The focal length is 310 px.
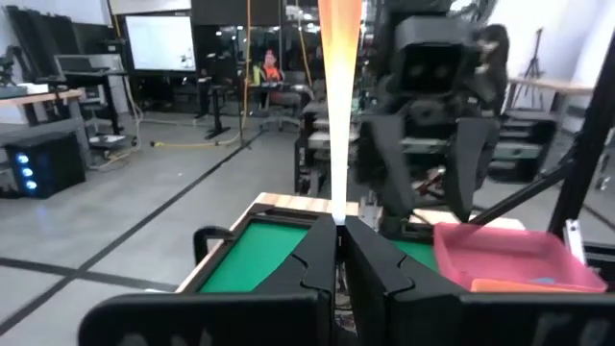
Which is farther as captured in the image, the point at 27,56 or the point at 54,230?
the point at 27,56

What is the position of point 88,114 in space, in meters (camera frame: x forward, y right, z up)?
(4.113, -2.960, 0.817)

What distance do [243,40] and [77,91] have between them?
2.431 m

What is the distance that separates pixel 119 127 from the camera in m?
4.370

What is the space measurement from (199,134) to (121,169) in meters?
1.409

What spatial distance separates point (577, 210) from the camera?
635 mm

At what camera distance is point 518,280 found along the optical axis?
61.4 centimetres

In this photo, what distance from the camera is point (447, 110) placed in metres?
0.222

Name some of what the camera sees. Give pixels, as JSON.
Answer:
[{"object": "orange-handled spoon", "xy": [338, 114]}]

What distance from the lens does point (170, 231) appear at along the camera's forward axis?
87.95 inches

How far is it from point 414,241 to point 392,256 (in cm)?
71.9

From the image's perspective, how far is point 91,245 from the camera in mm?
2055

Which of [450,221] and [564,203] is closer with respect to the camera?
[564,203]

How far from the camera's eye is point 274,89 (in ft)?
13.498

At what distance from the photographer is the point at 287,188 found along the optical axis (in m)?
2.927

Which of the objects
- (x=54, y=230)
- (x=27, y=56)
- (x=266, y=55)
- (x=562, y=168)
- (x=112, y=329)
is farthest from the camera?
(x=266, y=55)

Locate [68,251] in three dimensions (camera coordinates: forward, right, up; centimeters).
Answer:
(198.4, -155.9, -48.5)

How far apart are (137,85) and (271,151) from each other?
112.57 inches
